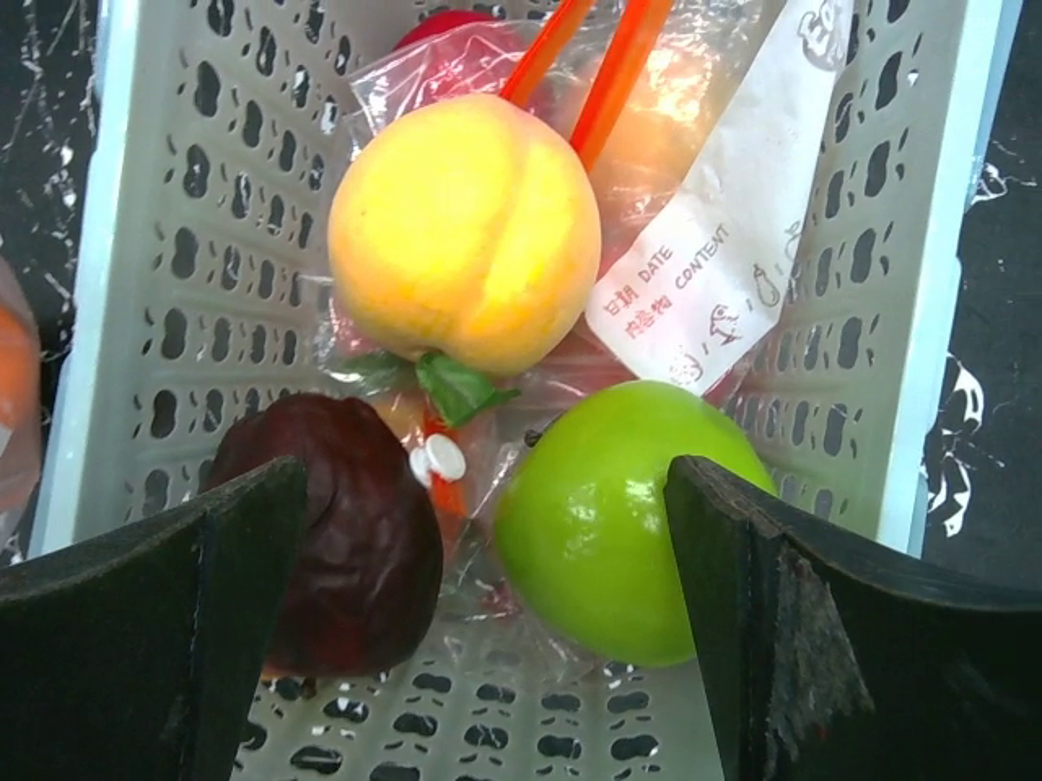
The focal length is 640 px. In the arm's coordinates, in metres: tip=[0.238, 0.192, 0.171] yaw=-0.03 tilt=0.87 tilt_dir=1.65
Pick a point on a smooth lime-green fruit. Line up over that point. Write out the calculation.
Smooth lime-green fruit: pixel (611, 539)
Going straight down, the gripper lands at: (520, 439)
Gap right in the image ≈ 0.028 m
Gap up in the image ≈ -0.016 m
Image right, in the arm's axes = (cos(yaw), sin(yaw)) = (cos(-0.03), sin(-0.03)) = (1.000, -0.030)
Image up, in the arm's axes = (-sin(yaw), cos(yaw)) = (0.030, 1.000)
Move = gap right × image right + gap up × image up = 0.028 × (1.000, -0.030) + (-0.016) × (0.030, 1.000) = (0.028, -0.017) m
Target = tip + move = (0.238, 0.192) + (0.028, -0.017) = (0.266, 0.175) m
Length of the move = √(0.028² + (-0.017)²) = 0.033 m
Already lined up (within 0.02 m)? 0.033 ≥ 0.02, so no
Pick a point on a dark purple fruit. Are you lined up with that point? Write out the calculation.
Dark purple fruit: pixel (350, 554)
Going straight down, the gripper lands at: (520, 439)
Gap right in the image ≈ -0.036 m
Gap up in the image ≈ -0.024 m
Image right, in the arm's axes = (cos(yaw), sin(yaw)) = (cos(-0.03), sin(-0.03)) = (1.000, -0.030)
Image up, in the arm's axes = (-sin(yaw), cos(yaw)) = (0.030, 1.000)
Move = gap right × image right + gap up × image up = -0.036 × (1.000, -0.030) + (-0.024) × (0.030, 1.000) = (-0.037, -0.023) m
Target = tip + move = (0.238, 0.192) + (-0.037, -0.023) = (0.201, 0.169) m
Length of the move = √((-0.037)² + (-0.023)²) = 0.044 m
Lined up (within 0.02 m)? 0.044 ≥ 0.02, so no
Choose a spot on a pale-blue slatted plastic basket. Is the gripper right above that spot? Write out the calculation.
Pale-blue slatted plastic basket: pixel (147, 244)
Going straight down, the gripper lands at: (520, 439)
Gap right in the image ≈ -0.085 m
Gap up in the image ≈ 0.053 m
Image right, in the arm's axes = (cos(yaw), sin(yaw)) = (cos(-0.03), sin(-0.03)) = (1.000, -0.030)
Image up, in the arm's axes = (-sin(yaw), cos(yaw)) = (0.030, 1.000)
Move = gap right × image right + gap up × image up = -0.085 × (1.000, -0.030) + 0.053 × (0.030, 1.000) = (-0.083, 0.056) m
Target = tip + move = (0.238, 0.192) + (-0.083, 0.056) = (0.155, 0.248) m
Length of the move = √((-0.083)² + 0.056²) = 0.100 m
Lined up (within 0.02 m)? 0.100 ≥ 0.02, so no
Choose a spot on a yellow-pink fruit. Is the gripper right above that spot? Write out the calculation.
Yellow-pink fruit: pixel (464, 233)
Going straight down, the gripper lands at: (520, 439)
Gap right in the image ≈ -0.009 m
Gap up in the image ≈ 0.059 m
Image right, in the arm's axes = (cos(yaw), sin(yaw)) = (cos(-0.03), sin(-0.03)) = (1.000, -0.030)
Image up, in the arm's axes = (-sin(yaw), cos(yaw)) = (0.030, 1.000)
Move = gap right × image right + gap up × image up = -0.009 × (1.000, -0.030) + 0.059 × (0.030, 1.000) = (-0.007, 0.059) m
Target = tip + move = (0.238, 0.192) + (-0.007, 0.059) = (0.231, 0.251) m
Length of the move = √((-0.007)² + 0.059²) = 0.059 m
Lined up (within 0.02 m)? 0.059 ≥ 0.02, so no
